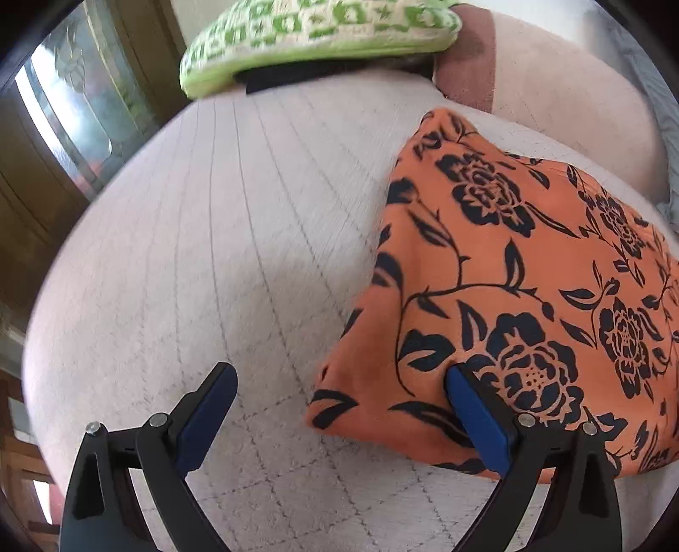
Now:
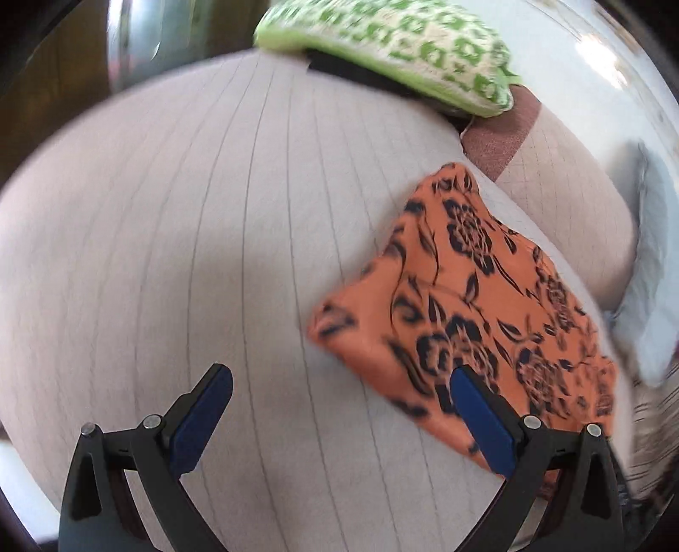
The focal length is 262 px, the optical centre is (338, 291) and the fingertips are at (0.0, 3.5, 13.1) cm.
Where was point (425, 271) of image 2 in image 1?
[440, 274]
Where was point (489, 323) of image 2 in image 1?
[550, 302]
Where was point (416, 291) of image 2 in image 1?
[436, 310]
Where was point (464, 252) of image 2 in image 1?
[488, 217]
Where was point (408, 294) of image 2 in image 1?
[421, 322]
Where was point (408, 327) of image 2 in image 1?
[430, 371]
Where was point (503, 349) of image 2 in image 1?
[578, 328]
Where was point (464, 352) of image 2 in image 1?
[519, 366]
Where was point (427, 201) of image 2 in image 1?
[414, 174]
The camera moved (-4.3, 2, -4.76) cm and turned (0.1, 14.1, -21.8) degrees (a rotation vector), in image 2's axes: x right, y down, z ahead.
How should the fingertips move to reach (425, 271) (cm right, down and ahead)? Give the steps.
Same point in image 1: (440, 274)
Lens distortion: small
Corrected for the turn = (440, 274) rotated by (-0.1, -14.1, 21.8) degrees = (371, 300)
Parallax in x = 371 - 425 = -54 px
Pixels from centre = 371 - 338 = 33 px
Depth = (focal length * move right - pixels from centre * move ahead) / parallax = (262 * (-4.3) - 33 * (-4.76)) / (-54) = (-1126.6 - (-157.08)) / (-54) = -969.52 / (-54) = 18.0 cm
Right of the camera: about 6.2 cm
Down from the camera: about -1.4 cm
Offset = (right, down, depth) - fingertips = (6.2, -1.4, 18.0) - (0.0, 3.5, 13.1) = (6.2, -4.9, 4.9) cm
Would closing now pinch that exact spot? no
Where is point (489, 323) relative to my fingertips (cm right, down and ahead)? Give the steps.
Same point in image 1: (550, 302)
Lens distortion: too large to triangulate
Estimated depth: about 18.8 cm
Right of the camera: about 12.4 cm
Down from the camera: about 2.7 cm
Offset = (right, down, depth) - fingertips = (12.4, 2.7, 18.8) - (0.0, 3.5, 13.1) = (12.4, -0.8, 5.7) cm
Would closing now pinch that exact spot? no
